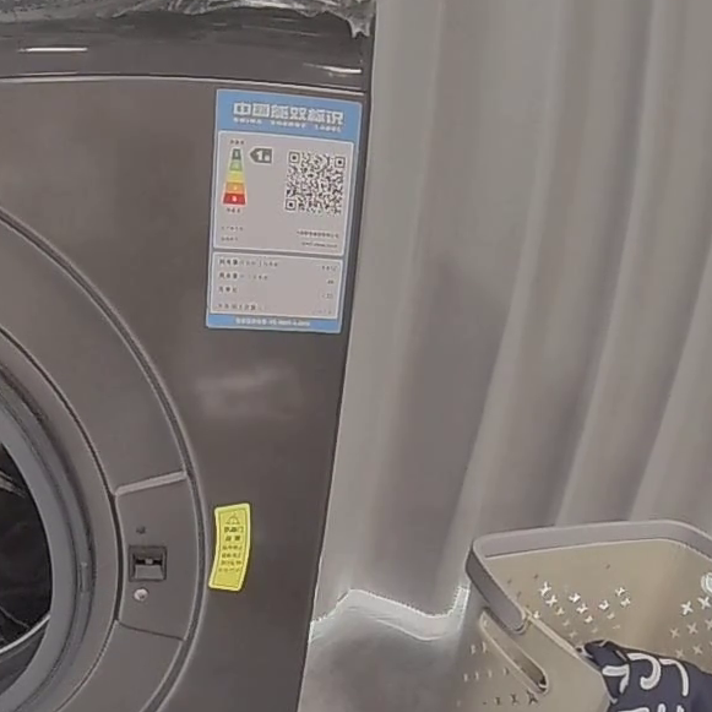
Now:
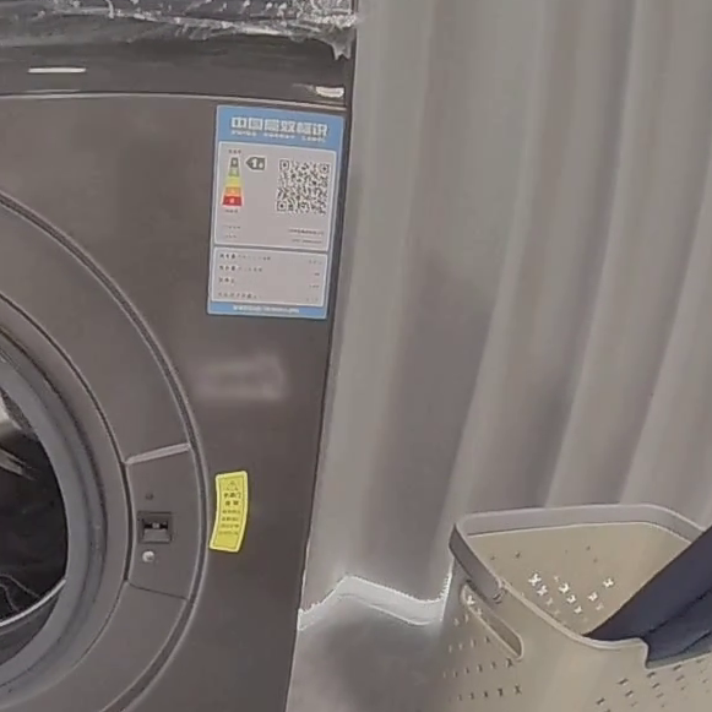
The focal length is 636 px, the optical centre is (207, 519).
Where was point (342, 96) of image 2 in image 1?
[360, 78]
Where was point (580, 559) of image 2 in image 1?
[598, 578]
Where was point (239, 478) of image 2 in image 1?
[241, 511]
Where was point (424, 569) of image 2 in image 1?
[433, 582]
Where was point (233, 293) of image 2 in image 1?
[234, 303]
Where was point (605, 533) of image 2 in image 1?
[626, 551]
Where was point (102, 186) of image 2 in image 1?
[86, 183]
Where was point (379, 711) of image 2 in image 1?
out of view
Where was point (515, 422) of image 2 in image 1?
[528, 432]
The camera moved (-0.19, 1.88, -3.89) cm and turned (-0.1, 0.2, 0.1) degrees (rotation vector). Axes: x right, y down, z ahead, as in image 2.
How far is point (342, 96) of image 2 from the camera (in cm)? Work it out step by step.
Same point in image 1: (360, 78)
Lens distortion: too large to triangulate
Depth ≈ 28.8 cm
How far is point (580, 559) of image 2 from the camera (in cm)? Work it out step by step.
Same point in image 1: (598, 578)
Lens distortion: too large to triangulate
Depth ≈ 76.1 cm
